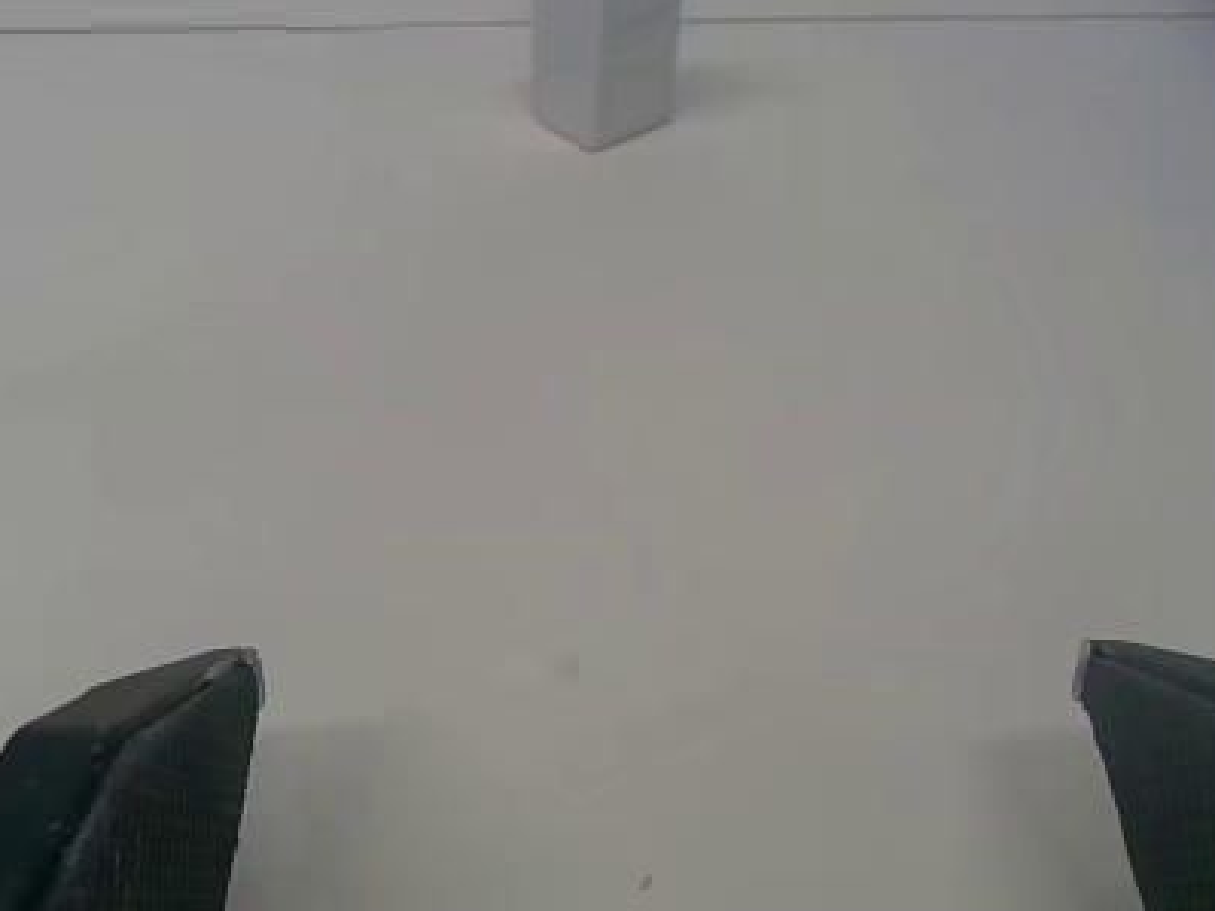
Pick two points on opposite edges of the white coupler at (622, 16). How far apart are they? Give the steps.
Actual size ≈ 2.4 cm
Edge pixels: (531, 16), (683, 16)
Size in pixels = 683 - 531 = 152 px
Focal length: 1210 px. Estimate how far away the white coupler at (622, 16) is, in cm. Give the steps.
Depth = focal length * actual size / size in pixels = 1210 * 2.4 / 152 = 19.1 cm
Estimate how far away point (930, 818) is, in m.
0.109
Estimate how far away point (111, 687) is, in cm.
8.8
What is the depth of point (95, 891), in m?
0.068
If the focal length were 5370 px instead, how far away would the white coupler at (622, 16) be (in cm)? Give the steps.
Depth = focal length * actual size / size in pixels = 5370 * 2.4 / 152 = 84.8 cm
